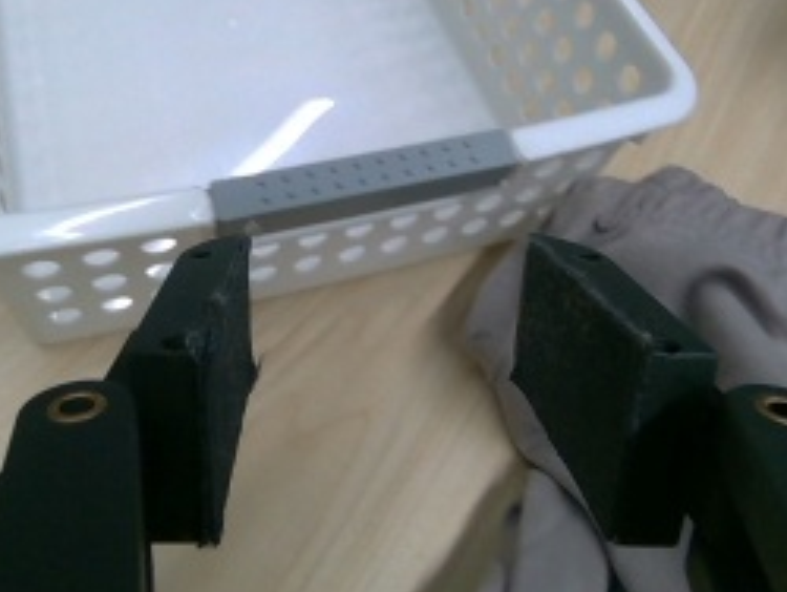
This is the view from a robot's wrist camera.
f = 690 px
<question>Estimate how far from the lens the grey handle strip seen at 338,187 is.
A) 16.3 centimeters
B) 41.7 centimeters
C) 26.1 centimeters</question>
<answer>A</answer>
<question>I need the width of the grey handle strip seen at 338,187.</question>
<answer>1.5 centimeters</answer>
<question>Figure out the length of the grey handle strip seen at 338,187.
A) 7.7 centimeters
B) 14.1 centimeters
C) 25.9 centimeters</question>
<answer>A</answer>
